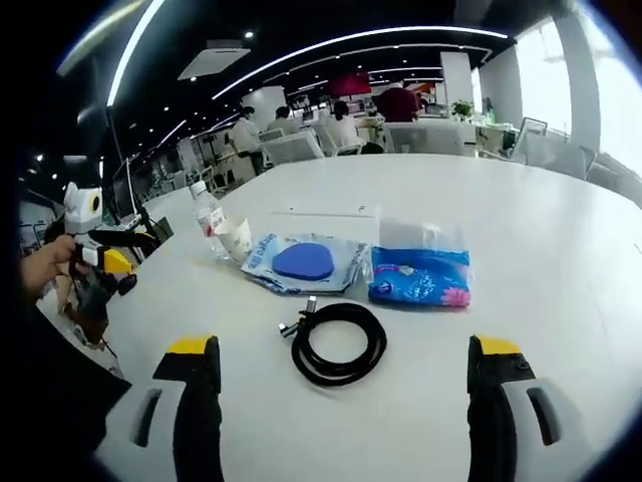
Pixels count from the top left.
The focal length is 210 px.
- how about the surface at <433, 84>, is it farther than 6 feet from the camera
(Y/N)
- Y
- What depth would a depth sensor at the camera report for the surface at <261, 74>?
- 12.1 feet
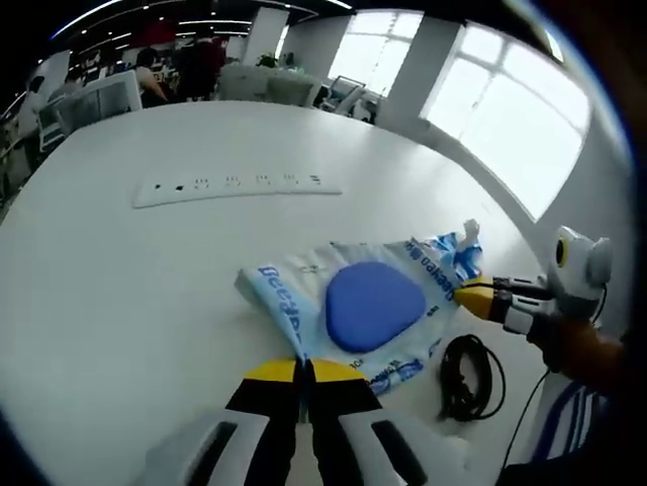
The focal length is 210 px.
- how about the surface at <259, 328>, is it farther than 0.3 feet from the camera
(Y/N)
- Y
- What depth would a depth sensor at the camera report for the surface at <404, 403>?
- 0.5 feet
